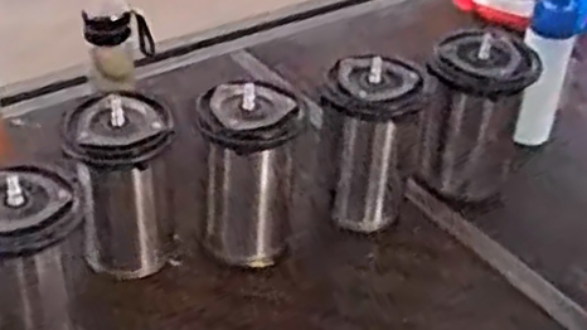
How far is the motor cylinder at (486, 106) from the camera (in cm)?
117.3
